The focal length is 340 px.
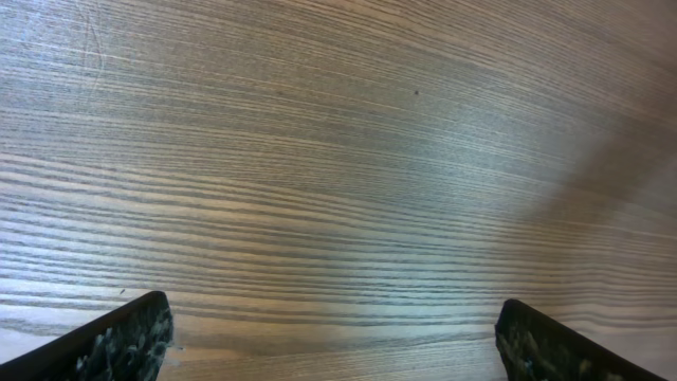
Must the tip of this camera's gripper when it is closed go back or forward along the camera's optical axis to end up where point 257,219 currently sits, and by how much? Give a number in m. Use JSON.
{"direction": "forward", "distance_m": 0.156}

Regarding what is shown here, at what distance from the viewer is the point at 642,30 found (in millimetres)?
317

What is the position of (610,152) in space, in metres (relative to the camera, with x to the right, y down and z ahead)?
(0.284, -0.040, 0.354)

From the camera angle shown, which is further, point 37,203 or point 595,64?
point 595,64

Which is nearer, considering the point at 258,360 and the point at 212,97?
the point at 212,97

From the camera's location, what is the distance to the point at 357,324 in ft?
1.025

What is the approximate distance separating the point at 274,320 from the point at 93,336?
0.755 ft

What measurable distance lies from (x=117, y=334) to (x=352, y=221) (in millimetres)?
214

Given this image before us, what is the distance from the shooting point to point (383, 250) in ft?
0.972

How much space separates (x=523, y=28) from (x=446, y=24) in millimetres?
73

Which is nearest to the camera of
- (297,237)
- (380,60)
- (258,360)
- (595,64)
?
(380,60)

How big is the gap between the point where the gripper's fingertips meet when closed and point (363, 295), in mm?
219

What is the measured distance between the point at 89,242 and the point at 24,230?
0.034 metres

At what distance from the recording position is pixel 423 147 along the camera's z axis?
0.915ft

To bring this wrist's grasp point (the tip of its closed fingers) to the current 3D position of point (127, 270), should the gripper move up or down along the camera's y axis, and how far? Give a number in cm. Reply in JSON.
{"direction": "down", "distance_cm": 2.0}

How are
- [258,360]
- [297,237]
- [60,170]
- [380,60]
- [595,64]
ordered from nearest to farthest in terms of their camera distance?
[60,170] < [380,60] < [297,237] < [258,360] < [595,64]

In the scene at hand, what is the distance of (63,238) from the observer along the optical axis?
0.214 meters

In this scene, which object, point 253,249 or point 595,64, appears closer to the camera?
point 253,249

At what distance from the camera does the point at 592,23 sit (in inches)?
11.69

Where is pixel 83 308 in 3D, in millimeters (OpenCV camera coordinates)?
(-174, 79, 230)

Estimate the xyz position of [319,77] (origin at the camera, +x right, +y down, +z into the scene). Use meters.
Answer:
(-0.013, -0.078, 0.236)

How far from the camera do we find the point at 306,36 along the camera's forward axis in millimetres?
225

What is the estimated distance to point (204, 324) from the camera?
263mm

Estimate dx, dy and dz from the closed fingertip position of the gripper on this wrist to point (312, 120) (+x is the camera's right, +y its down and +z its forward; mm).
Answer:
(-18, -84, 147)

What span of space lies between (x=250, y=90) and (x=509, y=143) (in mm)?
228

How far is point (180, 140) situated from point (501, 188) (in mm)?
275

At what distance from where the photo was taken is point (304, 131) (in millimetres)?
243
